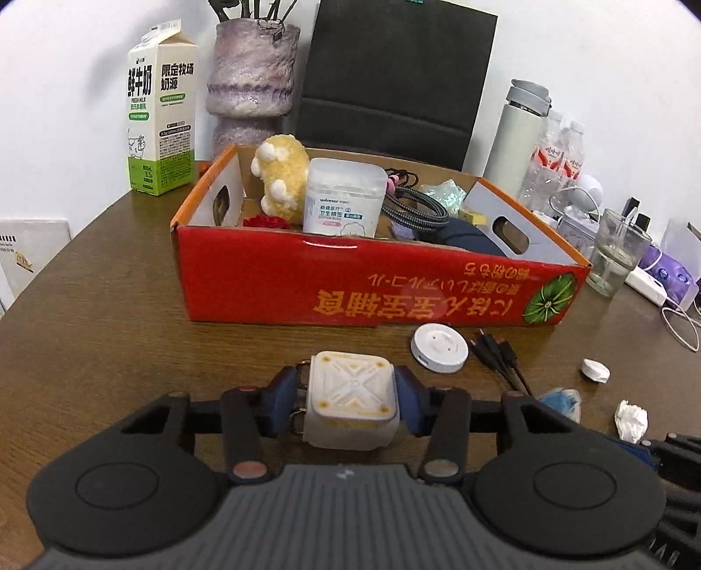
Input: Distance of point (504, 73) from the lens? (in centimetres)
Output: 44.3 centimetres.
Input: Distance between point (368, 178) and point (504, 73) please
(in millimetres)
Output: Straight line: 449 millimetres.
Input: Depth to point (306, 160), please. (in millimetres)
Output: 312 millimetres.
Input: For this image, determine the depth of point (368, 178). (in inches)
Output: That's 10.0 inches.
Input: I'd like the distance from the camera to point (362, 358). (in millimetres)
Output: It's 150 millimetres away.
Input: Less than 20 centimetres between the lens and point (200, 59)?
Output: no
